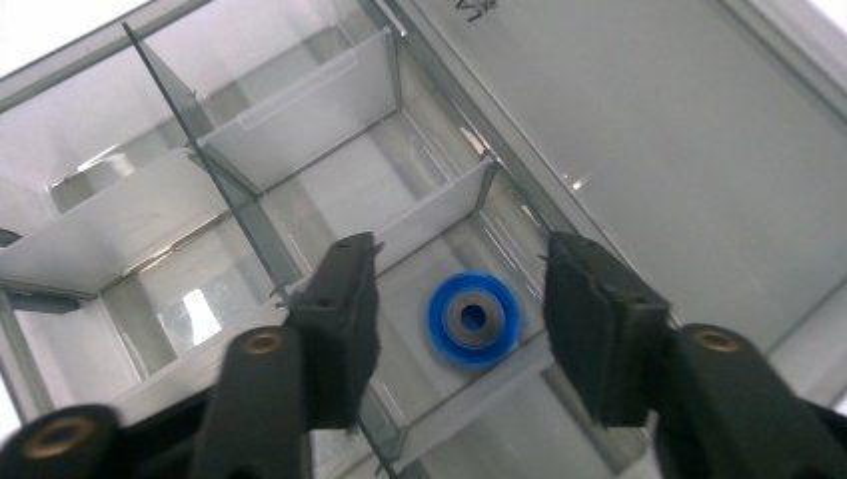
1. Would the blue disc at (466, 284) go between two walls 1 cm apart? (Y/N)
N
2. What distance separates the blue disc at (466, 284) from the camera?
Approximately 0.139 m.
